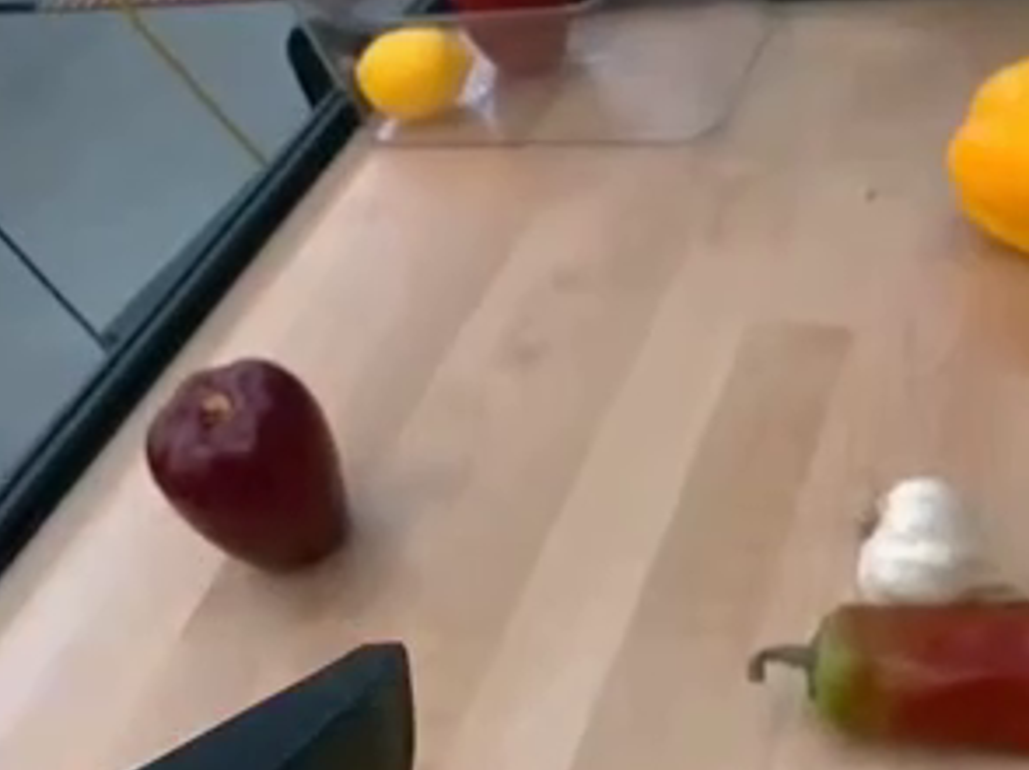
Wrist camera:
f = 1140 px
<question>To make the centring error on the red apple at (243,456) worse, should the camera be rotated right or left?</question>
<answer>Right</answer>
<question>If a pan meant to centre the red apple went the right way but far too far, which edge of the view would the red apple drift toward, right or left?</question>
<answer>Right</answer>
